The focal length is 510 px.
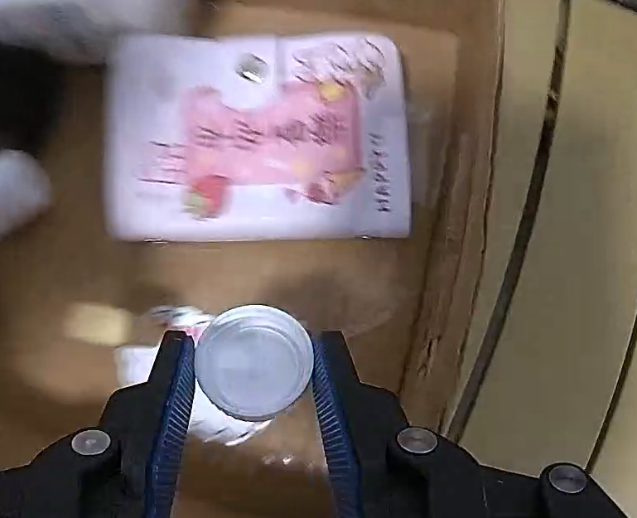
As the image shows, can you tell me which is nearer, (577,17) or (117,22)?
(117,22)

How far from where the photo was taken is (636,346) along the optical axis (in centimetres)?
16.8

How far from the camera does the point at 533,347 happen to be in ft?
0.563

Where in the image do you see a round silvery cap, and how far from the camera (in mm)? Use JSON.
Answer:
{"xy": [254, 359], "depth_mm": 125}

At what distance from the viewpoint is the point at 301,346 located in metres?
0.125

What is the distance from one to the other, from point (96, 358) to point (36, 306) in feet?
0.116

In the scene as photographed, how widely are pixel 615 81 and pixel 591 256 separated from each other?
8.0cm

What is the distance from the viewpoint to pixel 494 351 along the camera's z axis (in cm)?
17.3

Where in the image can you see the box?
(461,150)

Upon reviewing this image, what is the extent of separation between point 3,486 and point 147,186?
12.1 cm

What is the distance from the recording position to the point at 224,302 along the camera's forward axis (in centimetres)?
17.8

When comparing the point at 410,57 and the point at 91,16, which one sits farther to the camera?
the point at 410,57

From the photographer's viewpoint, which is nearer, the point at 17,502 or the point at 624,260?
the point at 17,502

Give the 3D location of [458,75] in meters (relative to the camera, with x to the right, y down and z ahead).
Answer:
(0.055, -0.068, 0.180)

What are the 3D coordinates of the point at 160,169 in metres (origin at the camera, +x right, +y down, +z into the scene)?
(-0.055, -0.031, 0.169)

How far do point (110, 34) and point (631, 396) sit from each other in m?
0.238

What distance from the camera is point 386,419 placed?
9.1 cm

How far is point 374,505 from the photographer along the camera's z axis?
0.237 ft

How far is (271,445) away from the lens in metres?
0.168
